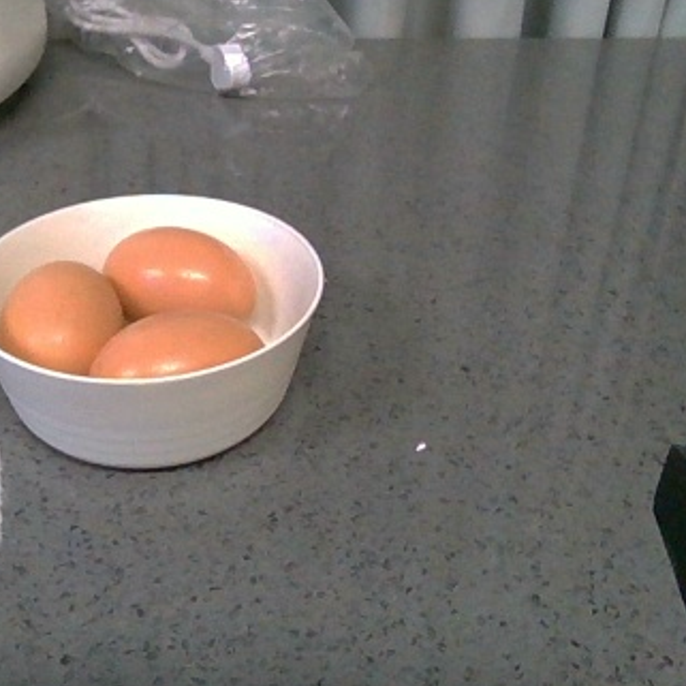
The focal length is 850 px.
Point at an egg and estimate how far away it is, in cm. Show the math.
Position in the image: (169, 343)
Edges: (103, 349), (259, 337)
Apparent span = sqrt((259 - 103)**2 + (349 - 337)**2) = 156 px
Physical span ~ 4.8 cm
Distance from the camera = focal length * physical span / apparent span = 850 * 4.8 / 156 = 26.2 cm
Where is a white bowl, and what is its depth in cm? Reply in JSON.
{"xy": [154, 422], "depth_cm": 24.5}
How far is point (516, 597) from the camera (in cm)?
22.7
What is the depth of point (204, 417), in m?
0.250
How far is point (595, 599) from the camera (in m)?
0.226
